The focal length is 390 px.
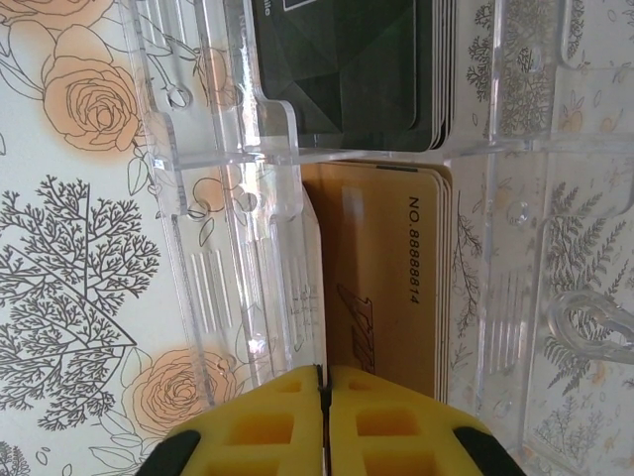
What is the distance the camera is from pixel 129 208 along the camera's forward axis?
0.125 meters

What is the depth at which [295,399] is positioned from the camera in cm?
7.3

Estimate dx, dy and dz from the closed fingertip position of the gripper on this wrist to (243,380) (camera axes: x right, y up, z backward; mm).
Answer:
(-32, -22, -64)

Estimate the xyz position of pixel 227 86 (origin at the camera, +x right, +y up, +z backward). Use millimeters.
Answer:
(-30, 50, -127)

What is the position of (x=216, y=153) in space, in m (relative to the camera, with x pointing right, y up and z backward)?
(-0.035, 0.029, -0.131)

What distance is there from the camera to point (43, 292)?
0.396 ft

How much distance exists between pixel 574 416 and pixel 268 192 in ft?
0.914

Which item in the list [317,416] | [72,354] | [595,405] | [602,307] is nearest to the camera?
[317,416]

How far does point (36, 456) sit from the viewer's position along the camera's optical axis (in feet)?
0.433

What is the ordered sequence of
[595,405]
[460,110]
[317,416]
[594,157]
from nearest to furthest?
[317,416] < [460,110] < [594,157] < [595,405]

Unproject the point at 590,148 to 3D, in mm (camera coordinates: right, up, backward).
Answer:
(147, 48, -207)

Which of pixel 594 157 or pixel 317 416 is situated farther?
pixel 594 157

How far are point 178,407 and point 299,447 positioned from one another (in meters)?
0.109

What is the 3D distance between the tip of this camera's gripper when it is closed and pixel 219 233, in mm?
69

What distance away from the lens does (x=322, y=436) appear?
65 millimetres

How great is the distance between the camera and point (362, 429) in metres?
0.070

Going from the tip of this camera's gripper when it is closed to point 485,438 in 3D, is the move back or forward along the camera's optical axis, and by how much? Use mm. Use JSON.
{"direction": "back", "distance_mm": 34}

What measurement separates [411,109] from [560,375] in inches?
9.60

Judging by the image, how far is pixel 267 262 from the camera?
148mm

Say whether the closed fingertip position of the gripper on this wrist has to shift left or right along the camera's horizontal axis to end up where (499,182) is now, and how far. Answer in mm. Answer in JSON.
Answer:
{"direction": "right", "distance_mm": 86}

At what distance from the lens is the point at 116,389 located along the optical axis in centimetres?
13.7

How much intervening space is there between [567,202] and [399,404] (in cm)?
19.2

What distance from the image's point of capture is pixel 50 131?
11.1 cm

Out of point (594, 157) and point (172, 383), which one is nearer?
point (172, 383)

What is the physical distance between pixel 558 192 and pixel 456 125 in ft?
0.269

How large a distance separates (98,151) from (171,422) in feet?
0.341
